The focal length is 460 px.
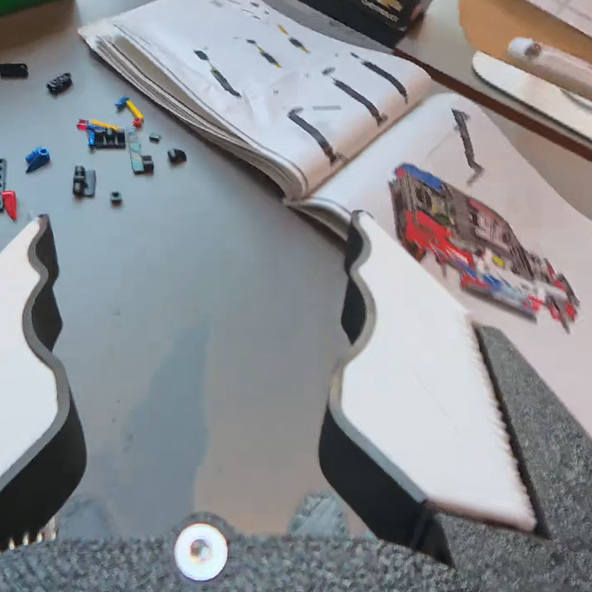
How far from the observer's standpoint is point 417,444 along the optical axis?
7.5cm

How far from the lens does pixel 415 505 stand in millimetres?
68

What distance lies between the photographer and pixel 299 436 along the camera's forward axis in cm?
28.1

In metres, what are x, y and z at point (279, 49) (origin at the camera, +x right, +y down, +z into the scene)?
(-0.019, -0.233, 0.417)

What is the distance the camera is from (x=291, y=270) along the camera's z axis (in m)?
0.33

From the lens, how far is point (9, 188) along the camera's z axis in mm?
292

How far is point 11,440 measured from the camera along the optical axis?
0.06 metres

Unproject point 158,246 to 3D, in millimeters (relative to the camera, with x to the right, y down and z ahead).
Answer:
(-99, -36, 308)

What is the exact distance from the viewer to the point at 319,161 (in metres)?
0.34

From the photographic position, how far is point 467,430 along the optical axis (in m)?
0.08

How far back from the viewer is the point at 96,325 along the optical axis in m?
0.27
